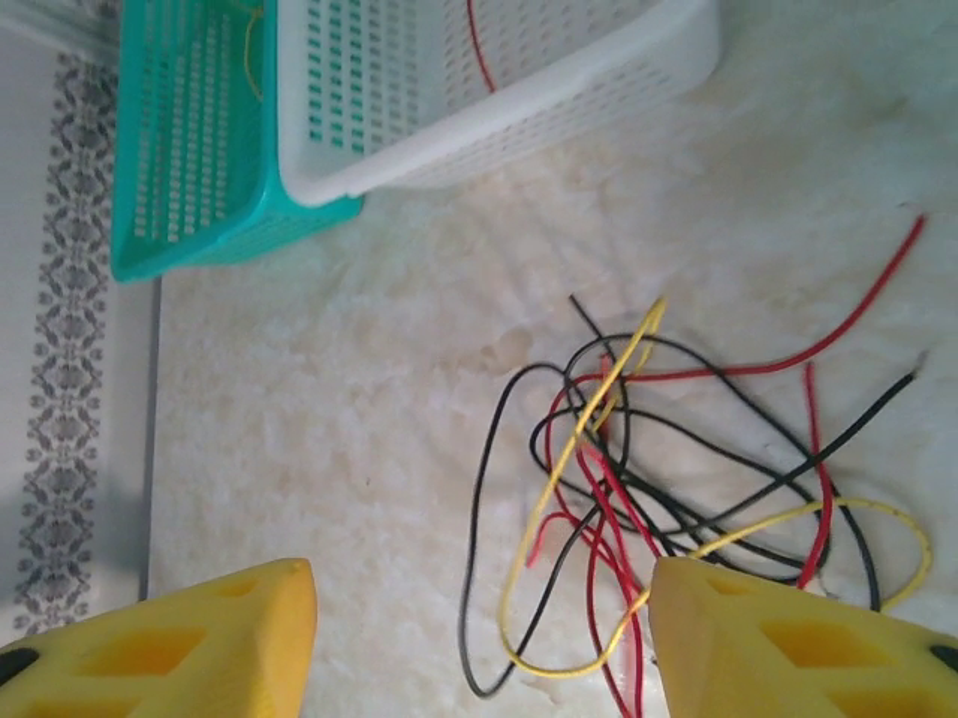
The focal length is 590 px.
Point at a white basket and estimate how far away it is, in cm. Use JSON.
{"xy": [386, 103], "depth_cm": 39.1}
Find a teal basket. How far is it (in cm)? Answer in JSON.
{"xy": [201, 198], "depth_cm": 56.8}
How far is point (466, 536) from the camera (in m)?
0.37
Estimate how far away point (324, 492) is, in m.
0.47
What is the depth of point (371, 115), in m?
0.38
